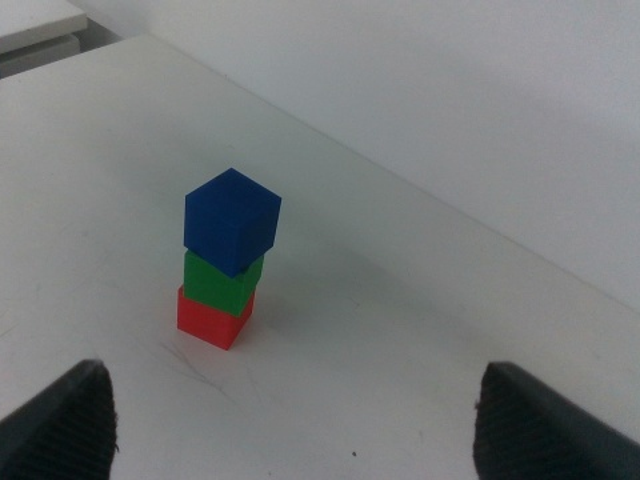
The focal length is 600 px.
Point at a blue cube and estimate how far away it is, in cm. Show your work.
Pixel: (232, 207)
Opposite edges: (190, 192), (269, 247)
Span in the image = sqrt((269 - 190)^2 + (247 - 192)^2) = 96 px
True span: about 7.3 cm
Depth = focal length * true span / span in the image = 600 * 7.3 / 96 = 45.6 cm
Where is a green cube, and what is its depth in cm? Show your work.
Pixel: (218, 291)
Opposite edges: (184, 281), (255, 286)
Span in the image = sqrt((255 - 184)^2 + (286 - 281)^2) = 71 px
True span: about 5.7 cm
Depth = focal length * true span / span in the image = 600 * 5.7 / 71 = 48.2 cm
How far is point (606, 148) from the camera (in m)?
0.57
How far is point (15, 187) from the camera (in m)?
0.64
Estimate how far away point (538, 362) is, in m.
0.55
